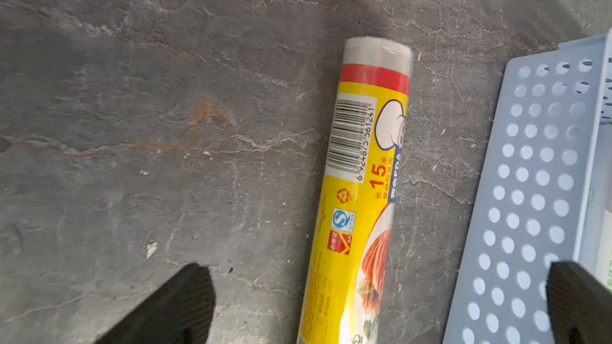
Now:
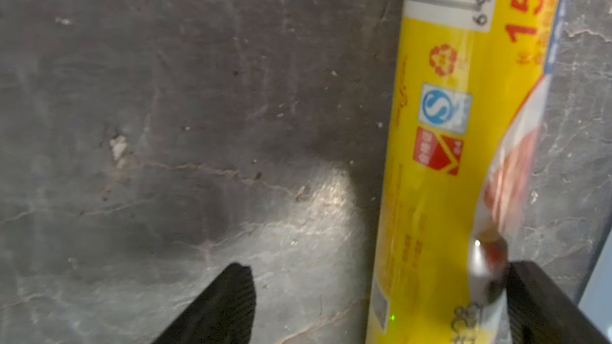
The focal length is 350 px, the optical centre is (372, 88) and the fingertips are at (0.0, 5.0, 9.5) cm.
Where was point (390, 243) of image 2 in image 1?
[311, 304]
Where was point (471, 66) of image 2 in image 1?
[355, 199]
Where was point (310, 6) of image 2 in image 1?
[276, 166]
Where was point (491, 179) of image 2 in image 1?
[365, 256]
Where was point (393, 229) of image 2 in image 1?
[313, 294]
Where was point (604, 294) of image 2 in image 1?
out of view
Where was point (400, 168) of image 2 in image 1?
[320, 254]
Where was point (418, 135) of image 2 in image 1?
[330, 234]
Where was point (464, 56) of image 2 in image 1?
[353, 194]
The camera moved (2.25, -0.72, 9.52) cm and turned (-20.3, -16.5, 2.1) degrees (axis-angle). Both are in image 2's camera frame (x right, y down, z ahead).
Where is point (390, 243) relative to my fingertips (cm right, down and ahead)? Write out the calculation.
In image 1: (311, 304)
Lens distortion: small, but non-square pixels can throw off triangulation
Depth by eye ≈ 9.7 cm
Right of the camera ≈ 0.5 cm
Down from the camera ≈ 4.0 cm
From the fingertips = (right, down, depth) − fingertips = (0.5, 4.0, 9.7) − (0.0, 5.0, 9.5) = (0.5, -1.0, 0.2) cm
Between the fingers? maybe
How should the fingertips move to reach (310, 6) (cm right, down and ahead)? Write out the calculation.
In image 1: (276, 166)
Lens distortion: small
Corrected for the turn = (276, 166) rotated by (20.3, 16.5, -2.1) degrees = (381, 41)
Disparity in x = 381 − 310 = 71 px
Pixels from centre = 381 − 372 = 9 px
Depth = (focal length × move right − pixels from centre × move ahead) / disparity = (350 × 2.25 − 9 × 9.52) / 71 = (787.5 − 85.68) / 71 = 701.82 / 71 = 9.9 cm
Right of the camera = (x − centre x) × depth / focal length = (310 − 372) × 9.9 / 350 = -1.8 cm
Down from the camera = (y − centre y) × depth / focal length = (6 − 88) × 9.9 / 350 = -2.3 cm
From the fingertips = (right, down, depth) − fingertips = (-1.8, -2.3, 9.9) − (0.0, 5.0, 9.5) = (-1.8, -7.3, 0.4) cm
Between the fingers? no
